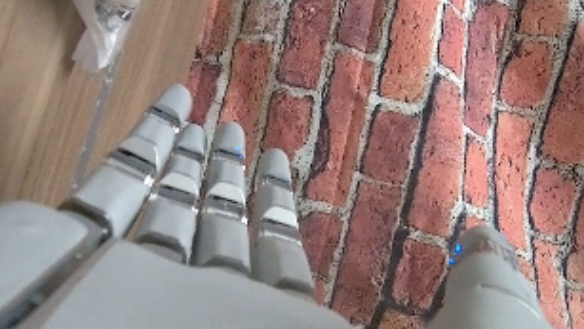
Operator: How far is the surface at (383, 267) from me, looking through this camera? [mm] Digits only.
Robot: 556
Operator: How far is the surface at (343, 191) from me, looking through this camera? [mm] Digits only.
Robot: 554
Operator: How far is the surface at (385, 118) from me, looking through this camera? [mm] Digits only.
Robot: 551
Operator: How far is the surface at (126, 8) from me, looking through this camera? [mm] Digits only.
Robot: 210
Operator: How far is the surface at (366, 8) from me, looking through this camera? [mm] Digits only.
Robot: 566
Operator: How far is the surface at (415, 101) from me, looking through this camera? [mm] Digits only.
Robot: 551
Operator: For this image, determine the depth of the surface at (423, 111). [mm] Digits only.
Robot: 551
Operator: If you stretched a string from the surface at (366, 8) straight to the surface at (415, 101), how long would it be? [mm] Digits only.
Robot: 131
